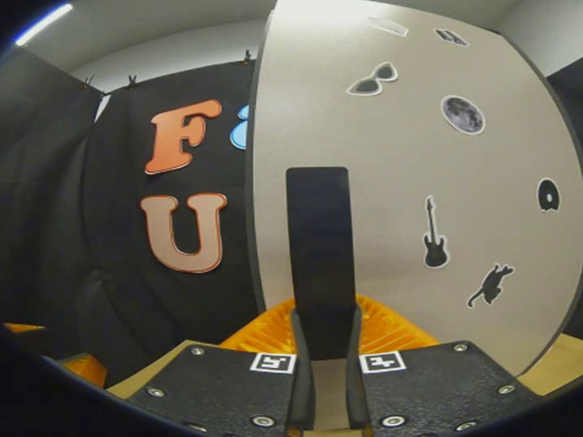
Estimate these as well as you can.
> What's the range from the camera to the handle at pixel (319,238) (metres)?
0.128
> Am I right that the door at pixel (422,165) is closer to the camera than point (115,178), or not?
yep
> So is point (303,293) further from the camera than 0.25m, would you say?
nope
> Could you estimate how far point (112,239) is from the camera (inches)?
26.6
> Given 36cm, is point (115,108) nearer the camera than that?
nope
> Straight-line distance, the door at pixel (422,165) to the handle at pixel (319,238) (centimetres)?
10.1
